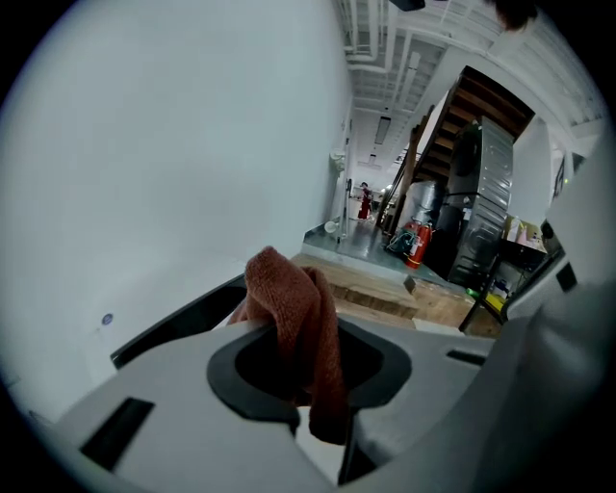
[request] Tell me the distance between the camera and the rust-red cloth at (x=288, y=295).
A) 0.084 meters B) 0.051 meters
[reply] A
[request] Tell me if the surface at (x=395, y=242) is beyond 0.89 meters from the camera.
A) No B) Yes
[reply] B
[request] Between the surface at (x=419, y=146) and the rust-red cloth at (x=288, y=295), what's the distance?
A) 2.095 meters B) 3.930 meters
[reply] B
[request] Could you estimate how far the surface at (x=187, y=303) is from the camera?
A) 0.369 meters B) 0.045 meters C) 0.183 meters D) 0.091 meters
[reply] C
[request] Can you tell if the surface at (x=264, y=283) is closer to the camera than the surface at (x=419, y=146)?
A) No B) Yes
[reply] B
